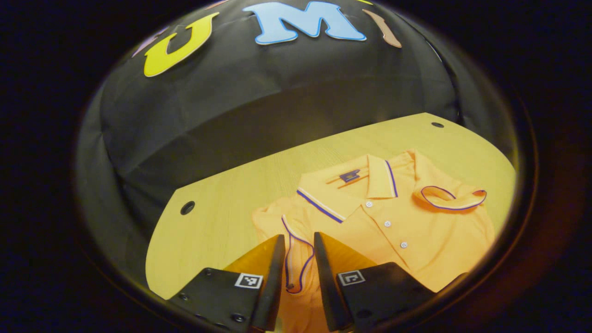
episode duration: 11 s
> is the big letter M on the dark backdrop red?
No, the M is light blue.
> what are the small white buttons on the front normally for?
They're for fastening the front opening closed at the neck.
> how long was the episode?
11 s
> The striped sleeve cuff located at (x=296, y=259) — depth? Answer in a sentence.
It's 144 millimetres away.
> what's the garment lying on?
a light wood tabletop
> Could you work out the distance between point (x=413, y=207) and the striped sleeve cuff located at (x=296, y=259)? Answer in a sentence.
They're about 172 millimetres apart.
